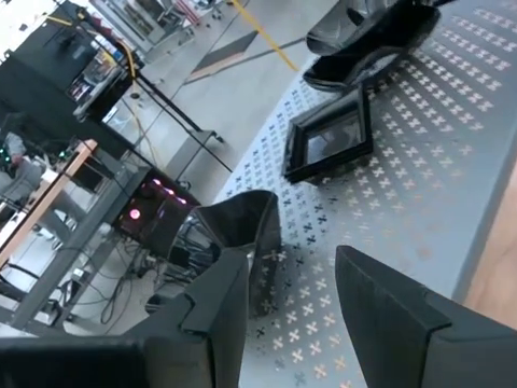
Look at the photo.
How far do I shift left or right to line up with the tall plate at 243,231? Left: 19 millimeters.
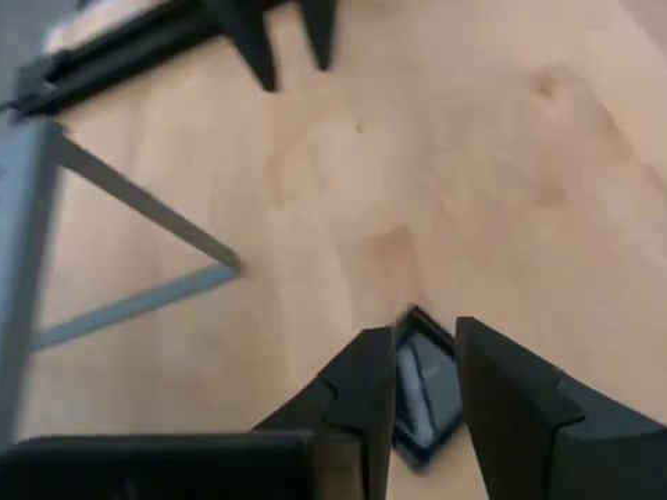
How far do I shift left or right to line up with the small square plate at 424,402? Right: 14 millimeters.
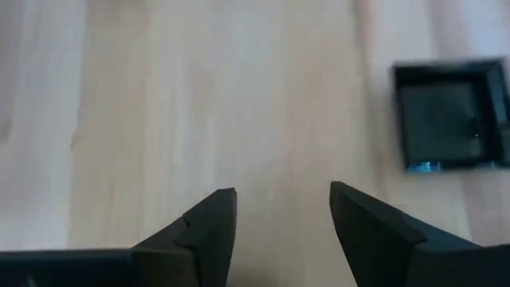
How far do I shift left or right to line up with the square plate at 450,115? Right: 98 millimeters.
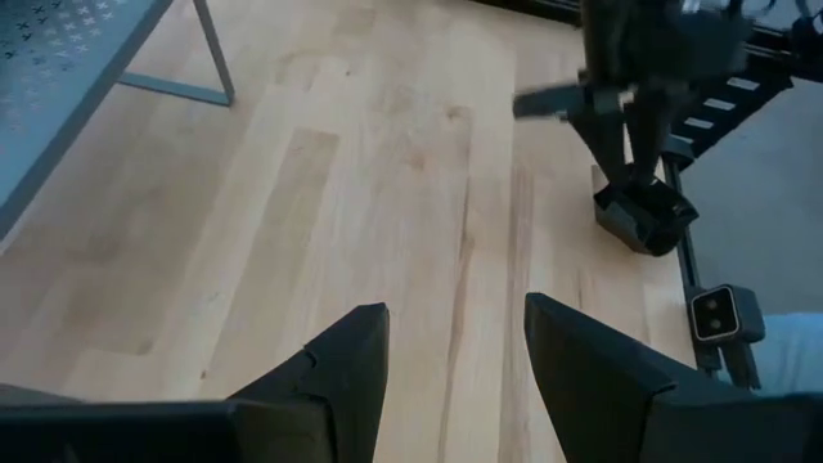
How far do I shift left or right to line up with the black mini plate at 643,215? Right: 216 millimeters.
